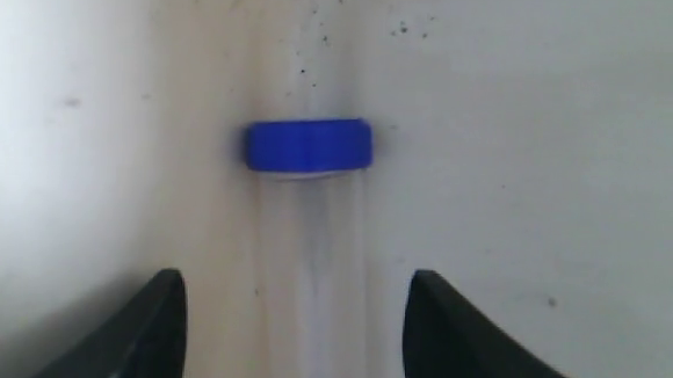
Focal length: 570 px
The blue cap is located 4 cm from the end effector's fingertips.
